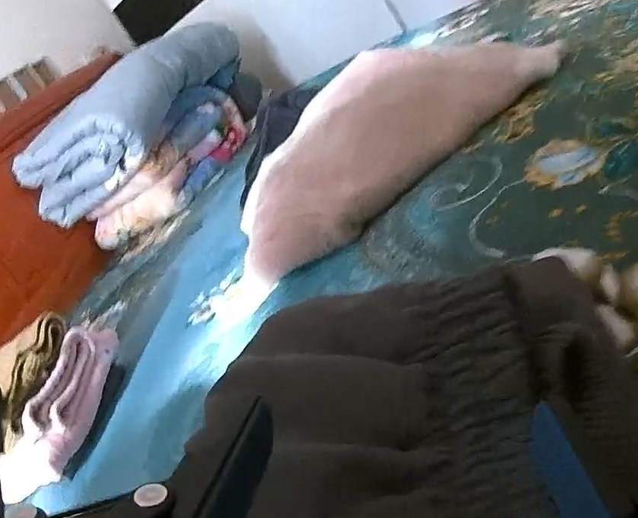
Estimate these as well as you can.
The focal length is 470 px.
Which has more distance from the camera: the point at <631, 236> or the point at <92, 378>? the point at <92, 378>
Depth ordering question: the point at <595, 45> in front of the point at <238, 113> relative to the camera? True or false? true
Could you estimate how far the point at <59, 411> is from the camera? 46.4 centimeters
